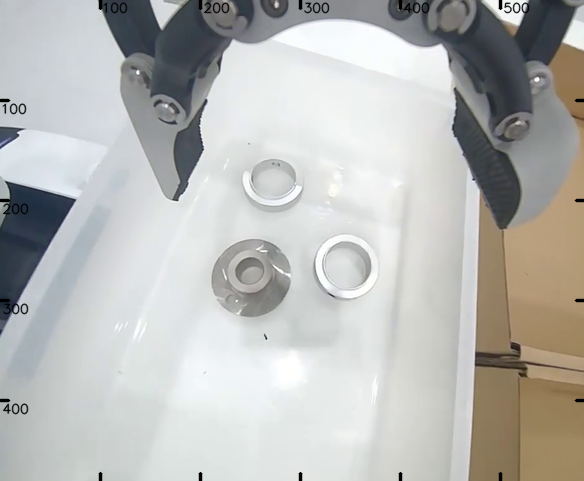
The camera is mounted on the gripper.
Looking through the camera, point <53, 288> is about 22.9cm away.
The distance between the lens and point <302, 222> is 24.9cm.
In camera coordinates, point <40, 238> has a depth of 61.4cm.
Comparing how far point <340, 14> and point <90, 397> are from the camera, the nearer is point <340, 14>.
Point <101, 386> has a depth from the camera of 21.2cm.
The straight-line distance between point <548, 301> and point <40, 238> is 79.4cm.
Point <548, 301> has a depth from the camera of 23.3cm.
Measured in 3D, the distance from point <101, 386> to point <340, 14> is 24.6cm.
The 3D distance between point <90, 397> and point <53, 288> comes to 7.8cm.
